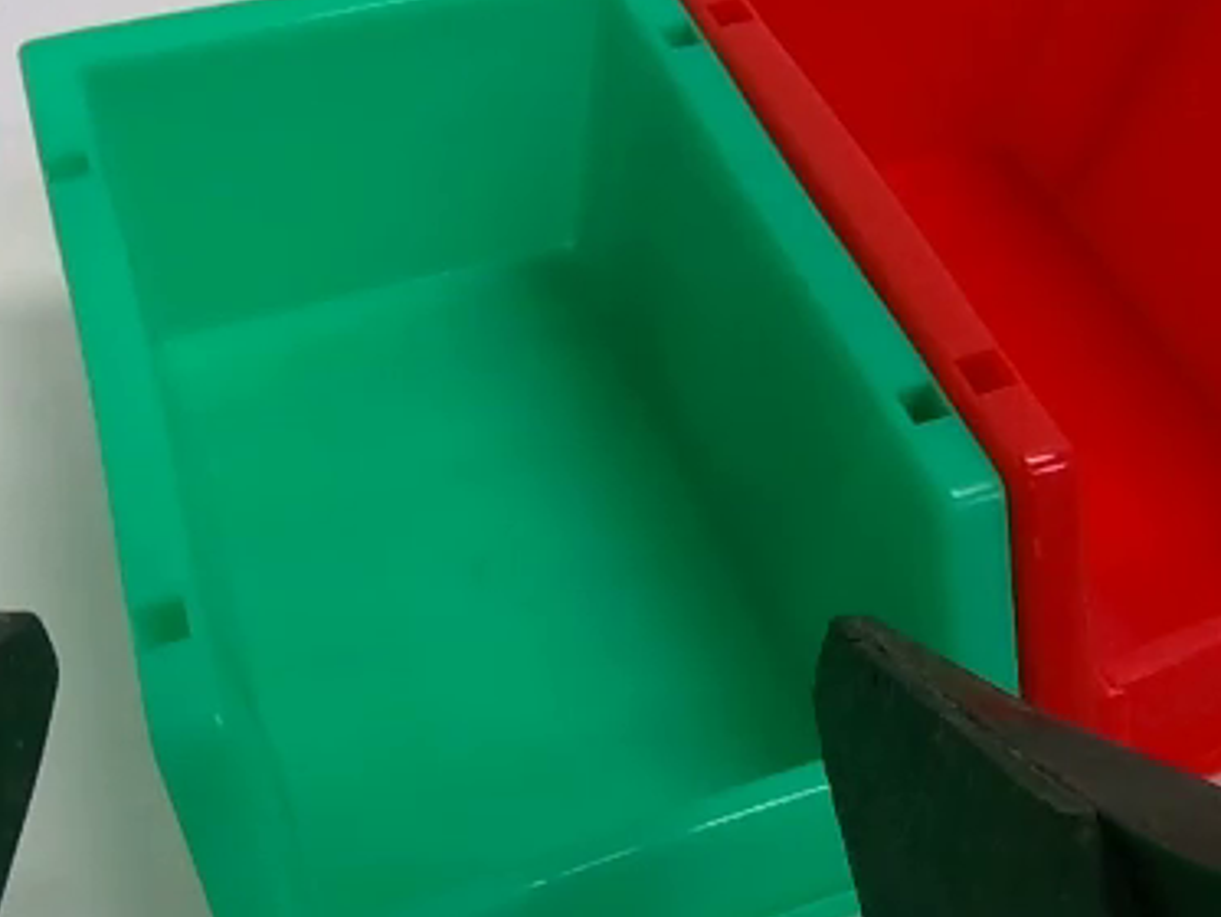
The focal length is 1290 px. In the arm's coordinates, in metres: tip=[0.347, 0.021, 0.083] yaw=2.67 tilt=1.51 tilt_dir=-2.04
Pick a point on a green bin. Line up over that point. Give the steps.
Green bin: pixel (502, 11)
Spot straight below the gripper: (447, 889)
Error right in the image ≈ 0.011 m
Error up in the image ≈ 0.140 m
Image right, in the arm's axes = (cos(yaw), sin(yaw)) = (cos(2.67), sin(2.67)) = (-0.891, 0.454)
Image up, in the arm's axes = (-sin(yaw), cos(yaw)) = (-0.454, -0.891)
Move = error right · image right + error up · image up = 0.011 · (-0.891, 0.454) + 0.140 · (-0.454, -0.891) = (-0.073, -0.120) m
New position = tip + move = (0.347, 0.021) + (-0.073, -0.120) = (0.274, -0.099) m
Length of the move = √((-0.073)² + (-0.120)²) = 0.140 m
Lined up already (within 0.02 m)? 0.140 ≥ 0.02, so no
